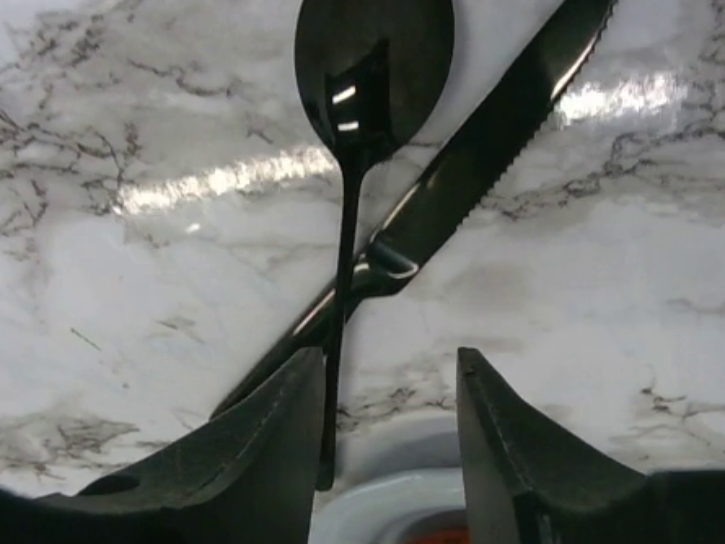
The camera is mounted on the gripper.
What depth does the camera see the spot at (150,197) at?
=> approx. 20.9 centimetres
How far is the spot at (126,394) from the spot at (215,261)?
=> approx. 8.5 centimetres
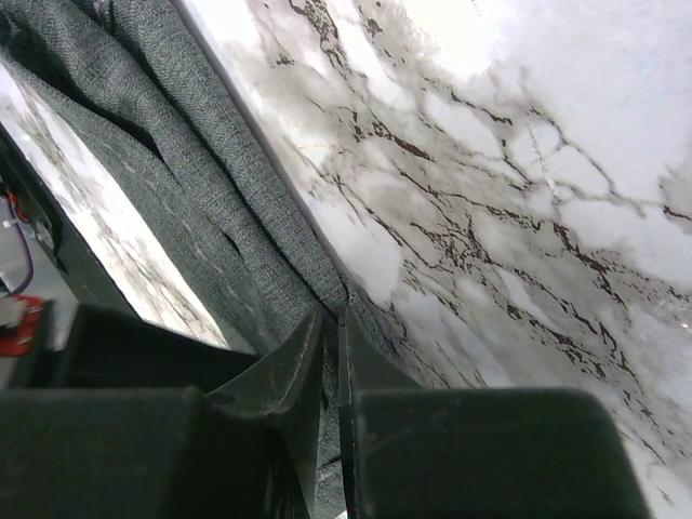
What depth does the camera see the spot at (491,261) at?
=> approx. 11.7 centimetres
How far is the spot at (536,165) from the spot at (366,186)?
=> approx. 5.3 centimetres
